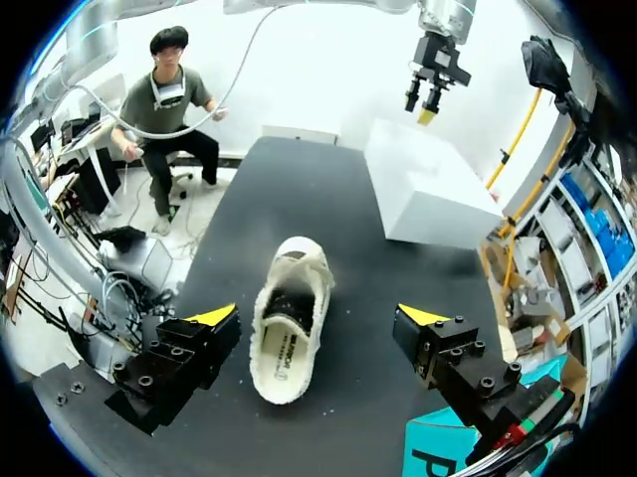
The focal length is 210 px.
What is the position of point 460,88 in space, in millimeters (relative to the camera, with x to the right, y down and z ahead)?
(1029, -1072, 991)

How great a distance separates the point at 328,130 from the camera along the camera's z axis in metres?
1.103

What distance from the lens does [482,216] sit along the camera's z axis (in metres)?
0.373

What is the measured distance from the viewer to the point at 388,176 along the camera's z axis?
0.463 meters

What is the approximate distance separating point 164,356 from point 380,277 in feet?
1.230

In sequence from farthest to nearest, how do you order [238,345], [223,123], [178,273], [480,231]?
[223,123] → [178,273] → [480,231] → [238,345]

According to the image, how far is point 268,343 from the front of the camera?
252 mm

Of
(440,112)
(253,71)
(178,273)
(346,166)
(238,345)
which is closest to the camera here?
(238,345)

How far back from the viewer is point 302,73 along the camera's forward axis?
108.7cm

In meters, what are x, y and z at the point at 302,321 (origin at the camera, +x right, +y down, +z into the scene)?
(-0.022, 0.108, 0.247)

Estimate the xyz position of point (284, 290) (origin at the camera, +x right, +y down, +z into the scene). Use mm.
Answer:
(-47, 73, 268)

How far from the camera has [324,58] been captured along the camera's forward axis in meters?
0.994

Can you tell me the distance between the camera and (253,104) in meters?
1.271

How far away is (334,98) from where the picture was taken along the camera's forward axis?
1.230 metres

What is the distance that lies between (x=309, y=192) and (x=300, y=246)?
0.211 metres

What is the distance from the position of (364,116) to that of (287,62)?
677mm

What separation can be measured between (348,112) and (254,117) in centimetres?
70.3

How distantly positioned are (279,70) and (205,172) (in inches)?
35.59

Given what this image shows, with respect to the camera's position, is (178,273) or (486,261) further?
(486,261)

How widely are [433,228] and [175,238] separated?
143.9cm

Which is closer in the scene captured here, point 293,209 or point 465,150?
point 293,209

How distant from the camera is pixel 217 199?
1.451 m

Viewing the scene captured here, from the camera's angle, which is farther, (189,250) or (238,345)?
(189,250)
